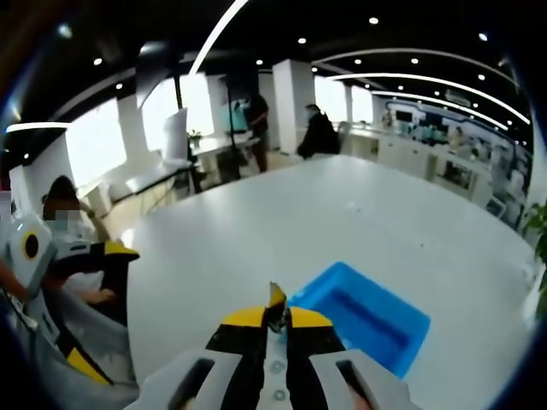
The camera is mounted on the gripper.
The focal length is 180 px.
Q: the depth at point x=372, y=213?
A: 0.45 m
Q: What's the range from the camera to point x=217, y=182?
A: 2.43 m
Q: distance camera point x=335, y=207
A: 0.49 m
